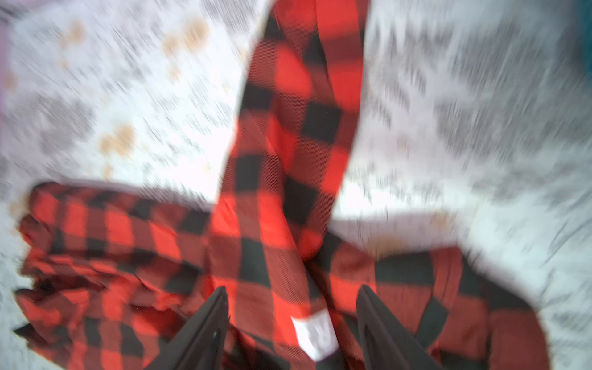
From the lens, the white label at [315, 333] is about 163 mm away.
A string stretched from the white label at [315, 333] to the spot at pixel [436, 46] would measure 249 mm.
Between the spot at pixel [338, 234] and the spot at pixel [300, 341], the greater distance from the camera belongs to the spot at pixel [338, 234].
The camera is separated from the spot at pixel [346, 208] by 200 mm.
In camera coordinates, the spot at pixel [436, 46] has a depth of 182 mm.
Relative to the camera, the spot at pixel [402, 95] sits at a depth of 189 mm.
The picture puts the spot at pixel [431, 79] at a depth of 182 mm.
